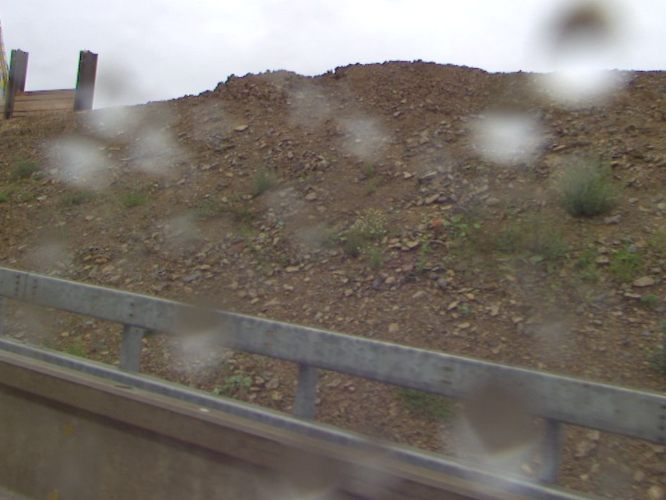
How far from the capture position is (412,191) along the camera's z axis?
33.8ft

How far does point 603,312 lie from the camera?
7.15 meters

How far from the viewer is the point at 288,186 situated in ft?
37.0

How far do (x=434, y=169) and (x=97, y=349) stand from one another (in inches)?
205

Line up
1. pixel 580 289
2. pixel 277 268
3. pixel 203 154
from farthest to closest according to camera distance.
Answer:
pixel 203 154 > pixel 277 268 > pixel 580 289

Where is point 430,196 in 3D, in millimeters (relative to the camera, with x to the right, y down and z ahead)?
(1306, -692, 9971)

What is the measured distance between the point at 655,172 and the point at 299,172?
5066 mm

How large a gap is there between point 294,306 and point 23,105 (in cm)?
1743

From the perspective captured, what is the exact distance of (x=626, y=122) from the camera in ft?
34.9

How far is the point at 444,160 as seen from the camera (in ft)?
35.6

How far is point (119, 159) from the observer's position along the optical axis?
45.2 feet

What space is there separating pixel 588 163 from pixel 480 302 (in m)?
2.57

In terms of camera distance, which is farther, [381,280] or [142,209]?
[142,209]

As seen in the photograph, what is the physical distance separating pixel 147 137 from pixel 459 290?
8.41 m

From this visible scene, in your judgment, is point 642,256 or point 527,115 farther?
point 527,115

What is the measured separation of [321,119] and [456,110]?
8.13 feet

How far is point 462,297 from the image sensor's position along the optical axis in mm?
7761

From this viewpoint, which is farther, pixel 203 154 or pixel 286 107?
pixel 286 107

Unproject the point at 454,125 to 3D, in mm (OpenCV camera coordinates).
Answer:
(1935, -1908, 11828)

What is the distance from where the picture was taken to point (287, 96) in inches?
579

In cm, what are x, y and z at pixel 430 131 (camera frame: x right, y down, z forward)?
(155, -181, 1183)

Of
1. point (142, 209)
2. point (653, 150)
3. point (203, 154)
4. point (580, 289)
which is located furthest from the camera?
point (203, 154)

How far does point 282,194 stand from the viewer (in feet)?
36.4
